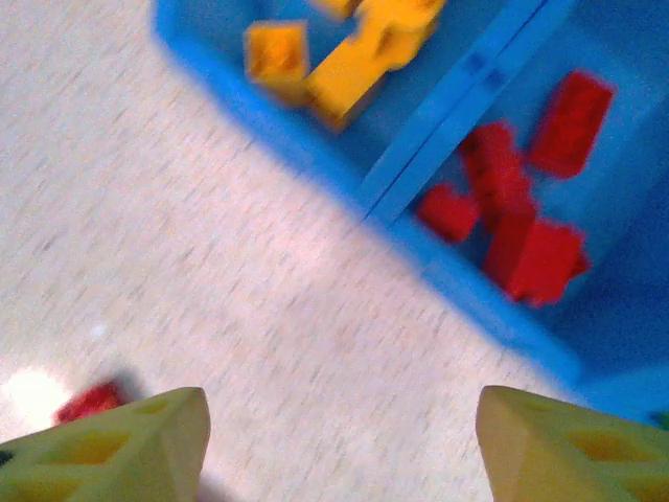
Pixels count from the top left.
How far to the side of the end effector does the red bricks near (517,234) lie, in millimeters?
right: 97 millimeters
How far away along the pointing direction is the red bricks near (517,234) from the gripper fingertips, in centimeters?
around 13.7 centimeters
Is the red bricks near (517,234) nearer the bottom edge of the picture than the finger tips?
no
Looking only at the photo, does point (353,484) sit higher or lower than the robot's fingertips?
lower
